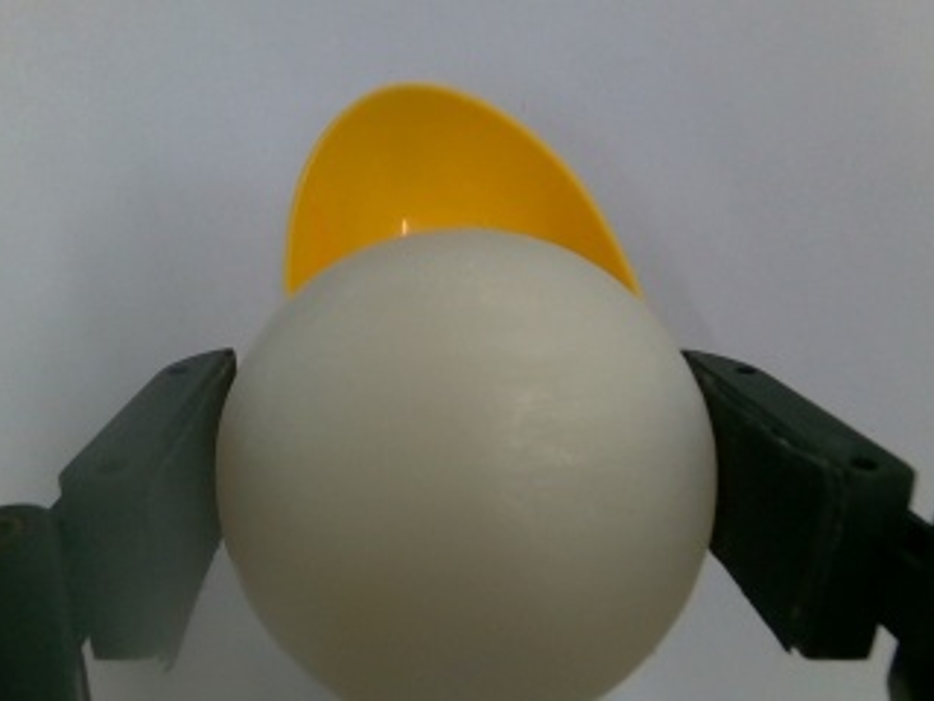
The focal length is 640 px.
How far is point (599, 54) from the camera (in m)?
0.203
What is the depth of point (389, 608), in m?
0.073
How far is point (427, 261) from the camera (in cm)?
8.0
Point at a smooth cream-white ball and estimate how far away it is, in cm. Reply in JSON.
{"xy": [465, 436], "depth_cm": 7.1}
